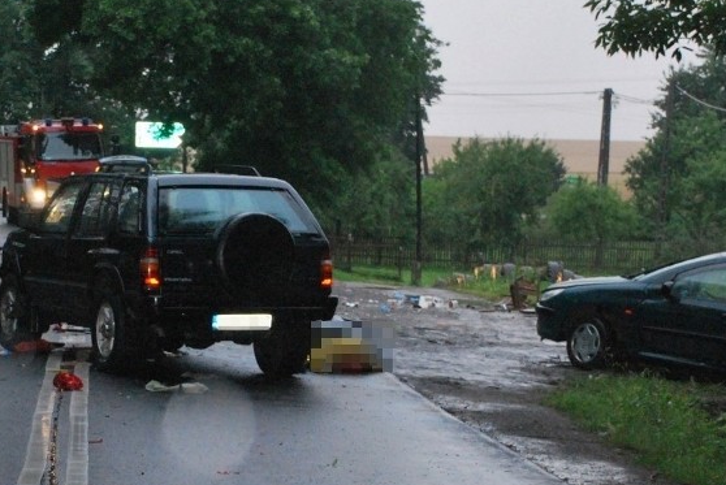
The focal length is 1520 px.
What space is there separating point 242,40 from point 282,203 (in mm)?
27848

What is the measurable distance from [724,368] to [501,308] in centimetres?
1300

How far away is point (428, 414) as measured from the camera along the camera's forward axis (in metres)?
12.8

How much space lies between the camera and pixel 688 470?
10421 mm

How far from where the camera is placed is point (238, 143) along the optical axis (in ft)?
153

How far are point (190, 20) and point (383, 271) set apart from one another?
46.8 feet

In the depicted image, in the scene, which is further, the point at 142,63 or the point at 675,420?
the point at 142,63

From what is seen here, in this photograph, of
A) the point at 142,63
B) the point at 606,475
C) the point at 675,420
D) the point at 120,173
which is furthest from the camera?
the point at 142,63

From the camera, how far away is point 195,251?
13777mm

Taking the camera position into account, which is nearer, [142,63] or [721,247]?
[142,63]

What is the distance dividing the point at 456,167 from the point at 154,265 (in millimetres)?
58713

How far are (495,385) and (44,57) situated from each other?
67.4m

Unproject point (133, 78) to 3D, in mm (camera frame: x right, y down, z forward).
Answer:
(-6434, -4592, 42705)

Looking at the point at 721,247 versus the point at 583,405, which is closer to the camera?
the point at 583,405

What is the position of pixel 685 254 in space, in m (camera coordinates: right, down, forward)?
(12.68, 0.46, 59.52)

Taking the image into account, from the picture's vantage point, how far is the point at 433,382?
1533 centimetres

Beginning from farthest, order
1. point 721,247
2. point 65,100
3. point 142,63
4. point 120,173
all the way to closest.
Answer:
1. point 65,100
2. point 721,247
3. point 142,63
4. point 120,173

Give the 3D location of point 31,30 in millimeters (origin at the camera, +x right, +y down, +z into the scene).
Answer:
(-10083, -6456, 46488)

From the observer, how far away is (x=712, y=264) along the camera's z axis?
1606 centimetres

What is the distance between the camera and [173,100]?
44.1m

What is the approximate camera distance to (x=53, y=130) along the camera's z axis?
4626 cm

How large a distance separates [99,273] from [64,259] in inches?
38.5

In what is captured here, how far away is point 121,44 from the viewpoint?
41063mm
